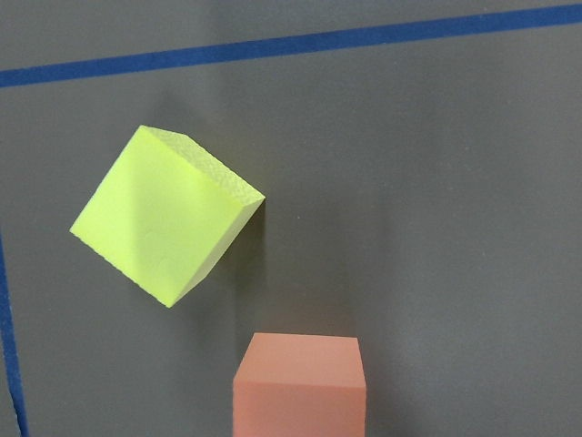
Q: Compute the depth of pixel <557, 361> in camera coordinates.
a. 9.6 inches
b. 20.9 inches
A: a.
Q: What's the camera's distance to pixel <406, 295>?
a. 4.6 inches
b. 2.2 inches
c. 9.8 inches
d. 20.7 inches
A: c.
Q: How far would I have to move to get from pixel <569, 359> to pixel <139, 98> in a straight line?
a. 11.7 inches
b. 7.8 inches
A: a.
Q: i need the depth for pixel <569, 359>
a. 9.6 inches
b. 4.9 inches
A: a.
